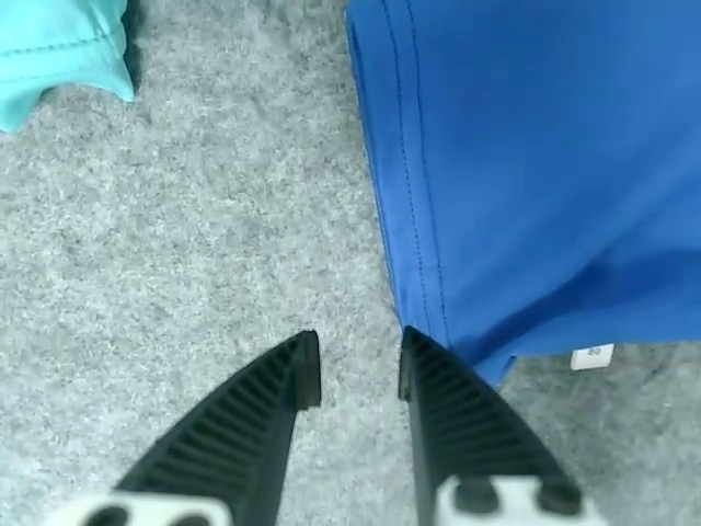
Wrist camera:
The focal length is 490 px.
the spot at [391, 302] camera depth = 0.20m
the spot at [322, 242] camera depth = 0.19m
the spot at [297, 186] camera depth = 0.19m
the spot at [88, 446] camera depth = 0.22m
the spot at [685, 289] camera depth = 0.18m
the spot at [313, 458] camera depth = 0.23m
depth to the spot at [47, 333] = 0.21m
